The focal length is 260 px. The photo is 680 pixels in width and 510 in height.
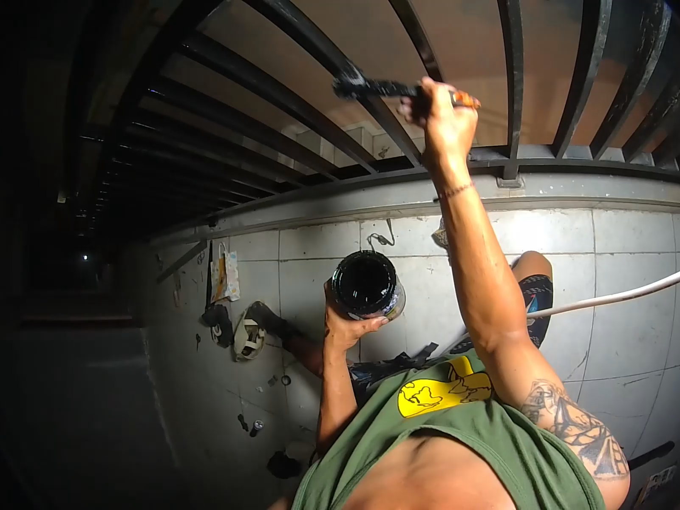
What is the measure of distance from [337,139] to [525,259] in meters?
0.54

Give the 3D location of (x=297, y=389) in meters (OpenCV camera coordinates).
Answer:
(-0.205, 0.611, 1.080)

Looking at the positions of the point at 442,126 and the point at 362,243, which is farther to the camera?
the point at 362,243

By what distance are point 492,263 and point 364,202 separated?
0.57 meters

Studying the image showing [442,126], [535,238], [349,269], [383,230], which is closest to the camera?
[442,126]

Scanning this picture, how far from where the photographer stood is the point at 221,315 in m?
1.35

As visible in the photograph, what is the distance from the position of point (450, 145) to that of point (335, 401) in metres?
0.41

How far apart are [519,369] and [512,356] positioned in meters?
0.02

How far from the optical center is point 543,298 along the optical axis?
0.46 metres

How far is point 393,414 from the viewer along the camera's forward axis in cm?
28.7

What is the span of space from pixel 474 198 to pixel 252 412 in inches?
61.54

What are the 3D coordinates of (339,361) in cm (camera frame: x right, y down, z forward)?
(-0.3, 17.7, 41.1)

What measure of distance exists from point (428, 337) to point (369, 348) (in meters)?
0.22

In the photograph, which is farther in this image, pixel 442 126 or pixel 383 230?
pixel 383 230

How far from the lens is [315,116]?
1.287ft

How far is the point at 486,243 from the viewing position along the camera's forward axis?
253 mm

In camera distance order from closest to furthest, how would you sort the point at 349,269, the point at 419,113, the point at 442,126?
the point at 442,126, the point at 419,113, the point at 349,269

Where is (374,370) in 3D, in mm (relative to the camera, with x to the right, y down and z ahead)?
(88, 303, 635)

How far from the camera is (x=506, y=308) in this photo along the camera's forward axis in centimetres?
25.3

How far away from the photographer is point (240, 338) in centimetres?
107.3

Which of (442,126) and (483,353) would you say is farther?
(483,353)

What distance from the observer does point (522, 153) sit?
0.41m

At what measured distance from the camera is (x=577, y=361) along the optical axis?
0.50m
